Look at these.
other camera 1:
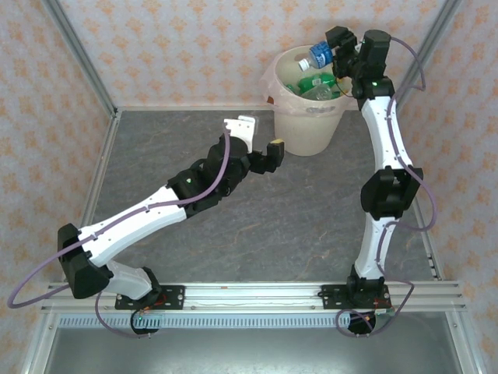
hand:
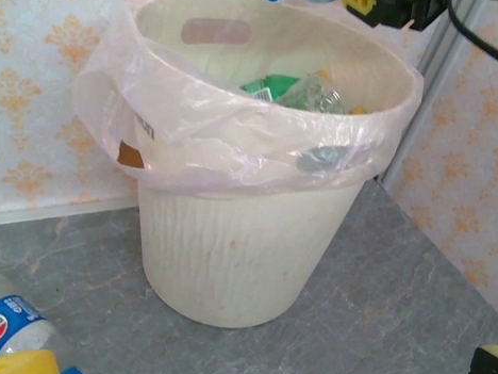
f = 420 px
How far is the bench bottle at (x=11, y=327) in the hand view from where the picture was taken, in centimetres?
Roughly 37.6 centimetres
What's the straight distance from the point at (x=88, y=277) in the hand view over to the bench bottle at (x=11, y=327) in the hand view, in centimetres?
Roughly 13.0 centimetres
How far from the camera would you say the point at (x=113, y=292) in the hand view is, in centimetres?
Roughly 49.3 centimetres
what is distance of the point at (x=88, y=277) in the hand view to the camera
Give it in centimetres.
Roughly 50.3 centimetres
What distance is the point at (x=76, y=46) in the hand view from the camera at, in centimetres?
Roughly 49.1 centimetres
